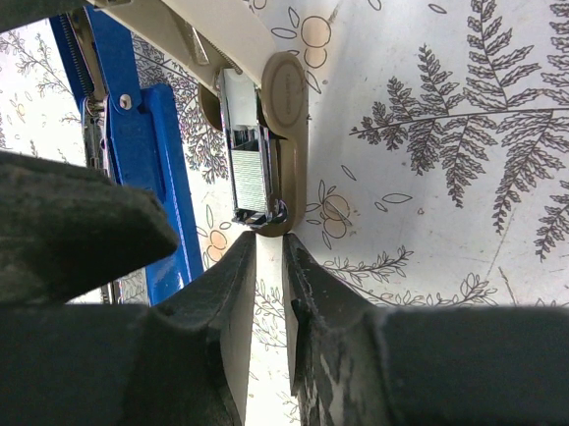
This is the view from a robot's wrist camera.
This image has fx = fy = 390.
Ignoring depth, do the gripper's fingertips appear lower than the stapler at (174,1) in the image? Yes.
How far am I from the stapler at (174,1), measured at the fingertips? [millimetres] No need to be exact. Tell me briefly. The fingertips are 93 millimeters from the stapler at (174,1).
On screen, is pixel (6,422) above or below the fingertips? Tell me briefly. In the picture, pixel (6,422) is below the fingertips.
